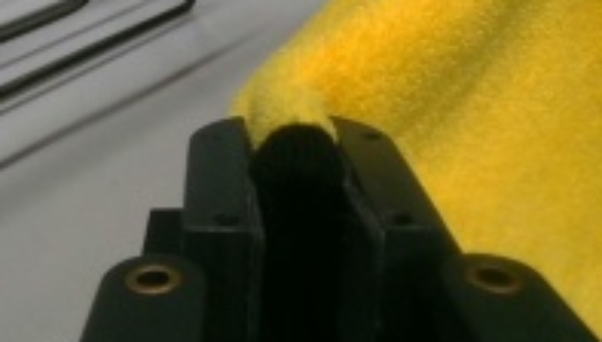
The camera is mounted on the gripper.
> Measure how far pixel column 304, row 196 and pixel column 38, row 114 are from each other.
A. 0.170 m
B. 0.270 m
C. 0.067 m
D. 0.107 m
A
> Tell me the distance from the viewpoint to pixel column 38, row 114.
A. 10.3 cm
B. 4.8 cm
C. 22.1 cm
C
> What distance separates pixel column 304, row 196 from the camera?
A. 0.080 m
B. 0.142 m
A
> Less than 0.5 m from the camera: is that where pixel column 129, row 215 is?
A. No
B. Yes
B
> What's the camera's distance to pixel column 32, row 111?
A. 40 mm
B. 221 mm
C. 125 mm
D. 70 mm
B
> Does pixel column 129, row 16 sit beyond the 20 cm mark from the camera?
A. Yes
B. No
A
